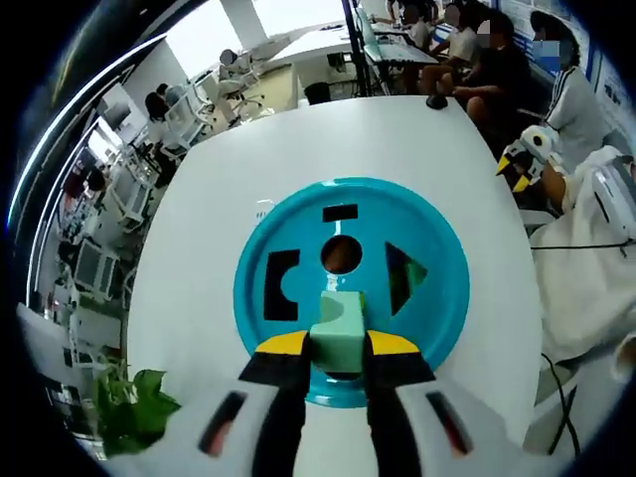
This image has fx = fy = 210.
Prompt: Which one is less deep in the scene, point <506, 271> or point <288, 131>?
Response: Point <506, 271>

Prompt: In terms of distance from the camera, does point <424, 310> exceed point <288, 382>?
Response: Yes

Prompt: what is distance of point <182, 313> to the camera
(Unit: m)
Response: Approx. 0.408 m

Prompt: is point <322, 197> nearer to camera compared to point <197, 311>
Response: Yes

